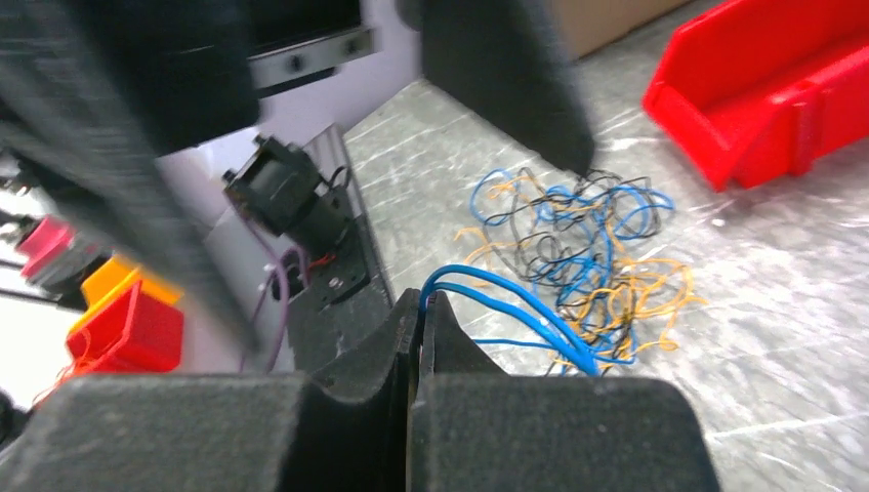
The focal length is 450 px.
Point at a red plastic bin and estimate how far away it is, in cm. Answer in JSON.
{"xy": [128, 338], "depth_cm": 52.2}
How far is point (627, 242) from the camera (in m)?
0.34
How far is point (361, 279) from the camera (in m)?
0.47
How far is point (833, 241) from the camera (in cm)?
27.2
